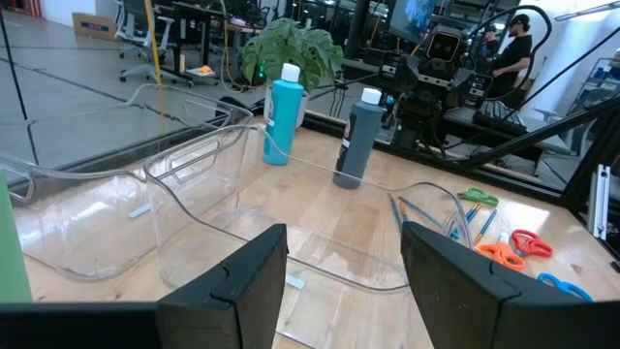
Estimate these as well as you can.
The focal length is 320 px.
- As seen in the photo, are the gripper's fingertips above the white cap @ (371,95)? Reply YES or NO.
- NO
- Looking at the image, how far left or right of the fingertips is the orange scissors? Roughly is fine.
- 10 inches right
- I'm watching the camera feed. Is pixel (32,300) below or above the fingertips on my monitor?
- below
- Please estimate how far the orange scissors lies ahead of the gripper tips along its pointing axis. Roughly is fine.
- 11 inches
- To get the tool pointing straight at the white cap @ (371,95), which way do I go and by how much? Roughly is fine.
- 3 inches right, 0 inches up
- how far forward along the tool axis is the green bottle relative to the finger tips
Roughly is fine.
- 2 inches
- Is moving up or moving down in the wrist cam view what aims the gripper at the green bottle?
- down
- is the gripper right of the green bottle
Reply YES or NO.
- YES
